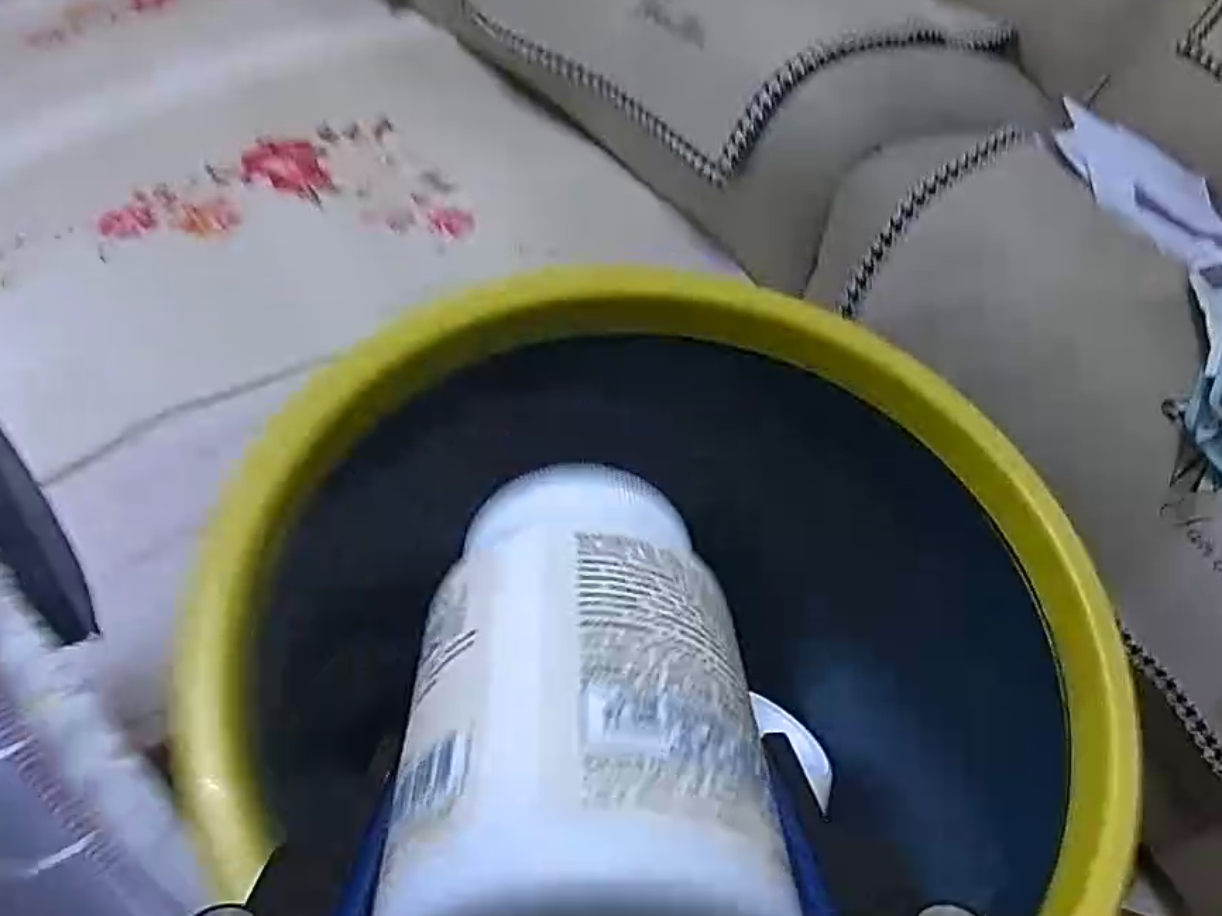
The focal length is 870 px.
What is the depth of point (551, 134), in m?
1.082
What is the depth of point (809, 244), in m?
0.868
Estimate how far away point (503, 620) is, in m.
0.108
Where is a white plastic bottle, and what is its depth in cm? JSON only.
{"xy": [580, 752], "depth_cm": 8.9}
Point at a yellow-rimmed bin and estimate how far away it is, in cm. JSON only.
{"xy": [1097, 640], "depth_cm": 21.1}
